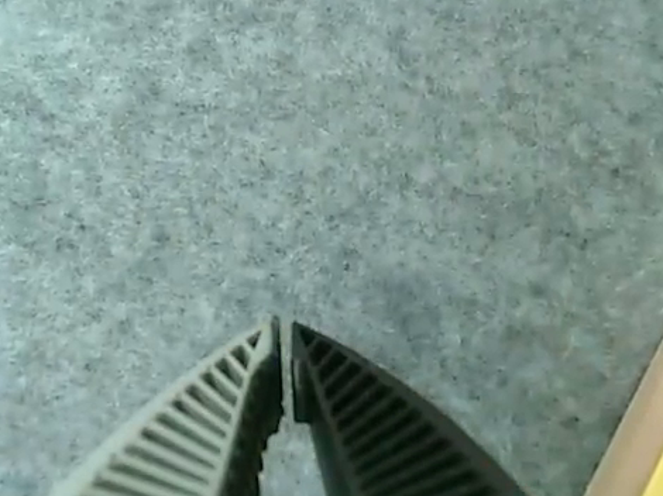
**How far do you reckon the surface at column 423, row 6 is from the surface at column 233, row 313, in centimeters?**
11.5 cm

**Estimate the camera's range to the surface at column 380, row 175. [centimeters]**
19.4 cm

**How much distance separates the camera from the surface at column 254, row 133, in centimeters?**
19.3 cm

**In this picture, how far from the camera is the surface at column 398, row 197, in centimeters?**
19.3 cm

